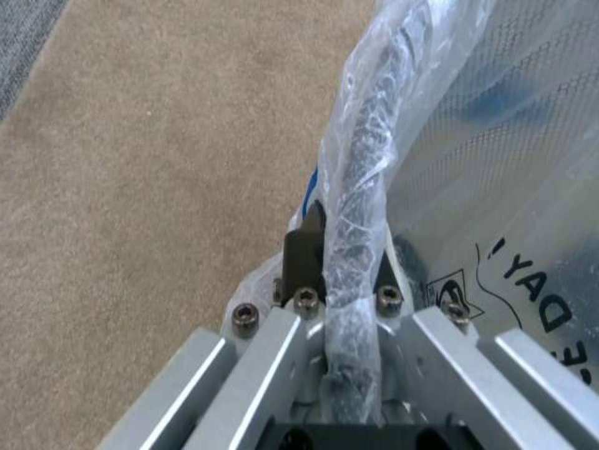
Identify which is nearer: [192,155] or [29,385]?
[29,385]

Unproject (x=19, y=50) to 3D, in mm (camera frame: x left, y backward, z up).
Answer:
(368, -392, 174)

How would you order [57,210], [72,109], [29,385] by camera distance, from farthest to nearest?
[72,109] → [57,210] → [29,385]

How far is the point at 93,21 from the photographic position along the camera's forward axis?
1.370 ft

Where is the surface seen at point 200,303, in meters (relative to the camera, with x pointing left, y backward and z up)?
(0.112, -0.340, -0.065)

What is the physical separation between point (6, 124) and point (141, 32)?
0.185 m

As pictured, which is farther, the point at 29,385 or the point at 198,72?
the point at 198,72

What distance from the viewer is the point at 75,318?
31.0 centimetres

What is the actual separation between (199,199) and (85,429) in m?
0.210

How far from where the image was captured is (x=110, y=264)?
332 mm

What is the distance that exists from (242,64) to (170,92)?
0.108 metres

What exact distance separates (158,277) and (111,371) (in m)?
0.083

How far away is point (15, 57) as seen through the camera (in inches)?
15.26

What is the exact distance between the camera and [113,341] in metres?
0.311

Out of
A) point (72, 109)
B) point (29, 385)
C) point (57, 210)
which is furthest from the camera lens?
point (72, 109)

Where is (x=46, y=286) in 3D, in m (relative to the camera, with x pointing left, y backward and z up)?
(0.266, -0.313, -0.047)

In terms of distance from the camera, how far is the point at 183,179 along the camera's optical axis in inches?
14.89

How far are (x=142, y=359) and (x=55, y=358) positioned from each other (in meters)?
0.082

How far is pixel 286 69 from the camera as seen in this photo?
1.517 feet

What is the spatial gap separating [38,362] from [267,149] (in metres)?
0.305

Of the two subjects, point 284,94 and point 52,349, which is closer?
point 52,349

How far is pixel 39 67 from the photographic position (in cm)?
38.2

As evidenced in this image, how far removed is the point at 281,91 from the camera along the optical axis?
44.9 cm
